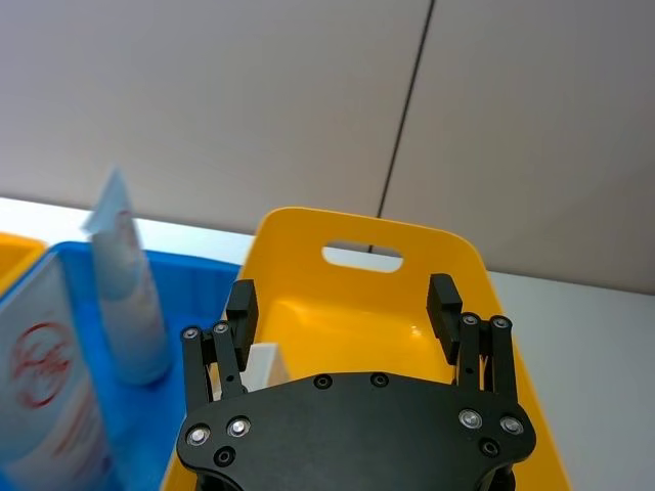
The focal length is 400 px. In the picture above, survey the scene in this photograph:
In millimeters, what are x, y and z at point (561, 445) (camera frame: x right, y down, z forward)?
(208, 181, 356)

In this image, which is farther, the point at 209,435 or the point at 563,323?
the point at 563,323

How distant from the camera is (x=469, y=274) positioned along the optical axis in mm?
353

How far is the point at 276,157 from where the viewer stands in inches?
19.09

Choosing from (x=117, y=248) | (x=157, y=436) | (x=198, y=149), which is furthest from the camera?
(x=198, y=149)

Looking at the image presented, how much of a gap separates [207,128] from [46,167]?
0.222 meters

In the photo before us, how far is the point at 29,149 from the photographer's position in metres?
0.491

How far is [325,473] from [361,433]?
14 mm

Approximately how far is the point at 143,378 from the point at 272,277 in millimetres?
143

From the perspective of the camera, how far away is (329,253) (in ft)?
1.715

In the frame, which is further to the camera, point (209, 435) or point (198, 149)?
point (198, 149)

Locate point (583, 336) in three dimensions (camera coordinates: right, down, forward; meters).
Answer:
(0.305, 0.111, 0.477)

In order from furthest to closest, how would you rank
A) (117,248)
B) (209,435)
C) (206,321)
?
(206,321), (117,248), (209,435)

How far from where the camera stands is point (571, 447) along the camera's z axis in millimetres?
357

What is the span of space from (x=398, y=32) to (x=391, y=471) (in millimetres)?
410

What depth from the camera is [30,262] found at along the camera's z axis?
325 millimetres

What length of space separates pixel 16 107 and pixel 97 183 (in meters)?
0.115

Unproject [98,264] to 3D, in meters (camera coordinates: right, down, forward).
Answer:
(-0.135, 0.012, 0.233)

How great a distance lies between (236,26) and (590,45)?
355 millimetres

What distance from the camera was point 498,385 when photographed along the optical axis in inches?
5.28

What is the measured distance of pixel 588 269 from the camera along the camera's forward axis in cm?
55.3

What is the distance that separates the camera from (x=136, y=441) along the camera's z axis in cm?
29.7

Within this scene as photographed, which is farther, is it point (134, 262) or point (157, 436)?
point (157, 436)
